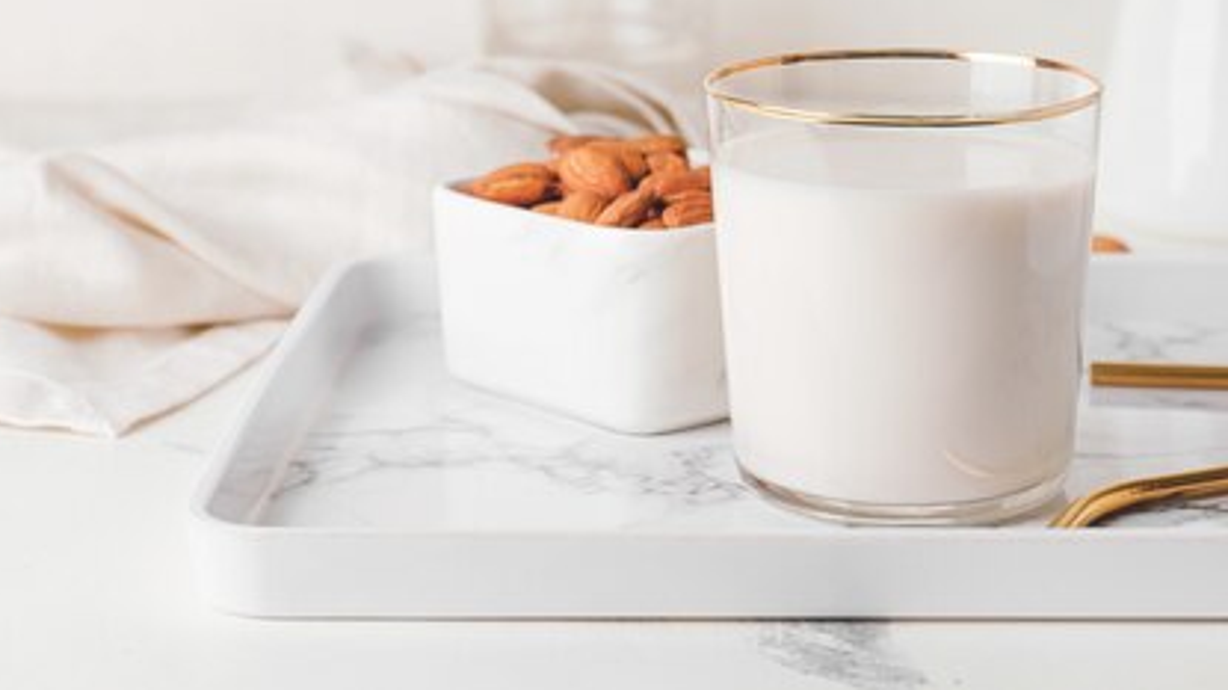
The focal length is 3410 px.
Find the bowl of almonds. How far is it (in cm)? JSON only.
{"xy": [587, 282], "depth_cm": 80.3}
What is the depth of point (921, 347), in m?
0.729
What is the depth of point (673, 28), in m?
1.118
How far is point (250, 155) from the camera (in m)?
0.952
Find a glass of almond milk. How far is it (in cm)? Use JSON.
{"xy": [906, 276], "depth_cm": 72.4}
